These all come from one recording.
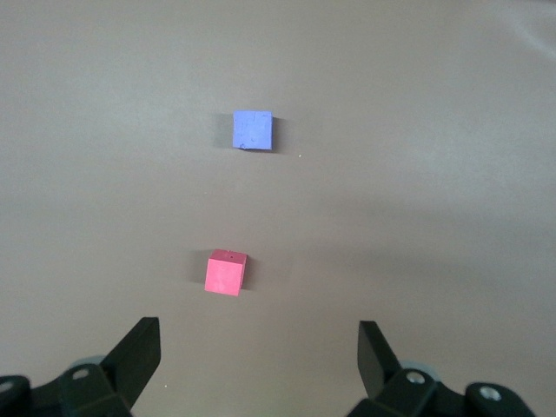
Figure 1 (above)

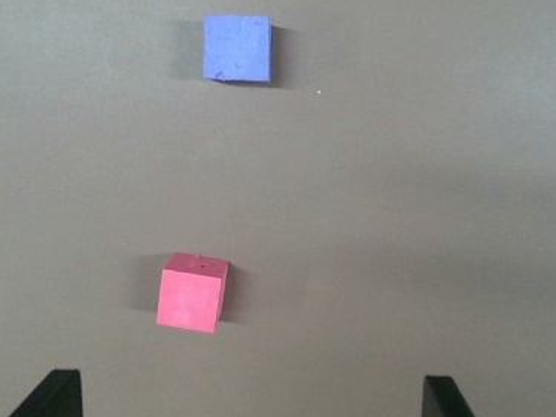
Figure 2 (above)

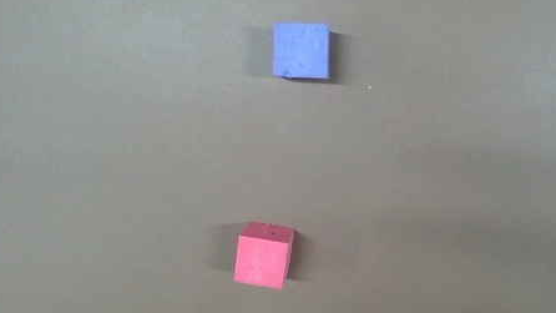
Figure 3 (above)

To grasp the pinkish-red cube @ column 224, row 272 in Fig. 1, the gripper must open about 0.066m.
